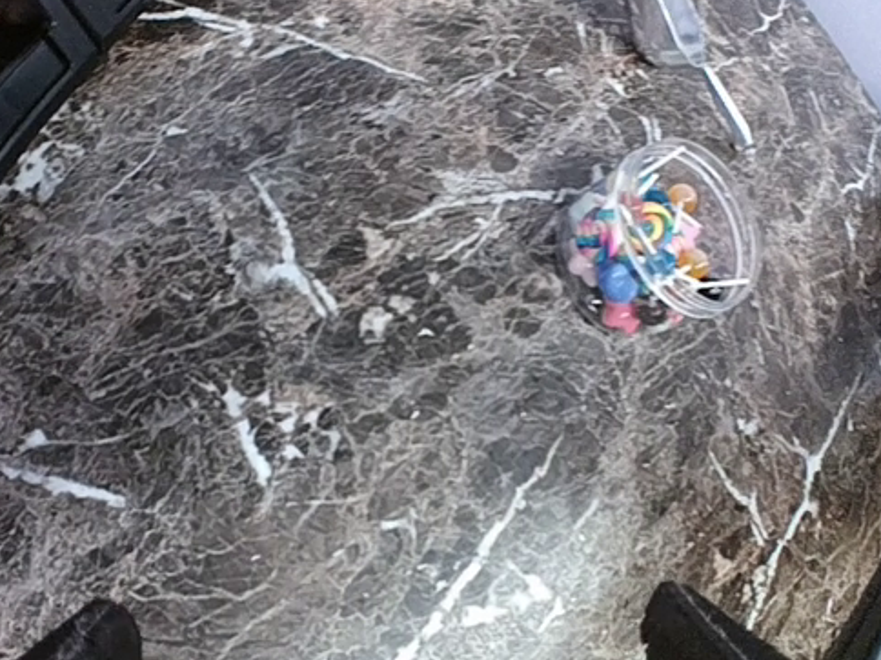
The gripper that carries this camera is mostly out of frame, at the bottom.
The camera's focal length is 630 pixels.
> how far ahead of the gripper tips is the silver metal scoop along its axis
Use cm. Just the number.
30.3
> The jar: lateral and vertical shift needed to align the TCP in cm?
12.4 to the right, then 0.6 up
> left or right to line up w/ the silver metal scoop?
right
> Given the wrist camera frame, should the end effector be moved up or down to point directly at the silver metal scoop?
up
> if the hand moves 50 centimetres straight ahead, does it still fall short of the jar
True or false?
False
